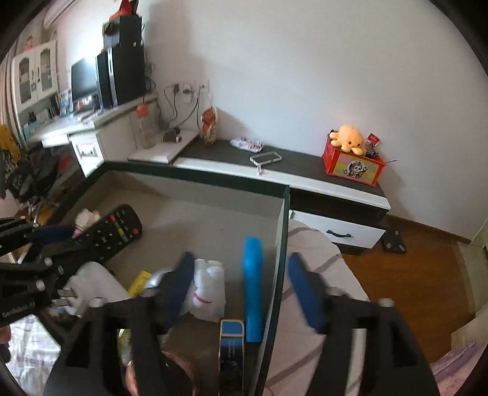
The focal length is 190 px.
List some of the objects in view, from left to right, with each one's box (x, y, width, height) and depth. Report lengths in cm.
- large open box: [52, 162, 237, 234]; 23.4 cm
- clear plastic bottle: [136, 103, 20, 46]; 87.5 cm
- blue plastic stick: [242, 237, 21, 105]; 16.5 cm
- orange octopus plush toy: [329, 125, 37, 31]; 76.7 cm

